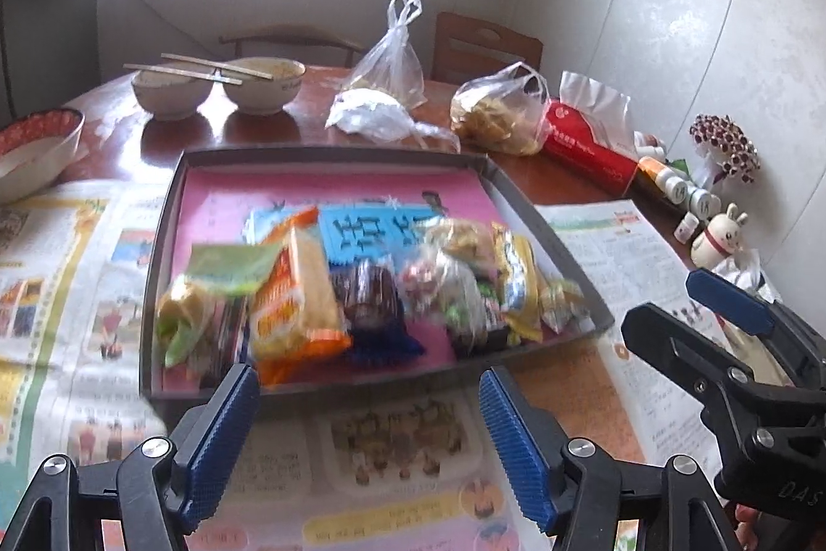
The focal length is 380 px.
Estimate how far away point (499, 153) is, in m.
0.50
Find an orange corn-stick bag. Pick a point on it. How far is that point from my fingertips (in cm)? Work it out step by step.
Where the fingertips would meet: at (372, 370), depth: about 13.1 cm
Orange corn-stick bag: at (296, 317), depth: about 17.7 cm
Ahead = object depth - fingertip depth = 17.7 - 13.1 = 4.6 cm
Right of the fingertips: about -3.6 cm
Down from the fingertips: about -1.3 cm
Straight-line distance = sqrt(ahead^2 + right^2 + down^2) = sqrt(4.6^2 + (-3.6)^2 + (-1.3)^2) = 6.0 cm
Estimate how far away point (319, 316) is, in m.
0.18
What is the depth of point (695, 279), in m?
0.16
